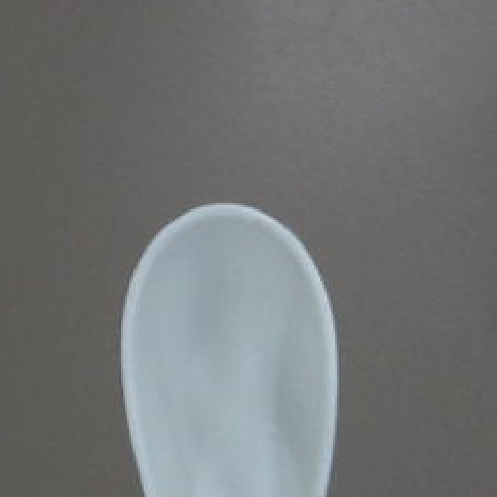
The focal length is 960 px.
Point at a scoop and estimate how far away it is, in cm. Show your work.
Position in the image: (226, 335)
Opposite edges: (132, 440), (331, 440)
Size in pixels = 331 - 132 = 199 px
True size ~ 3.9 cm
Depth = focal length * true size / size in pixels = 960 * 3.9 / 199 = 18.8 cm
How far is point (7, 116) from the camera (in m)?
0.332
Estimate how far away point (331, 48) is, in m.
0.356
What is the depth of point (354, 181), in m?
0.337
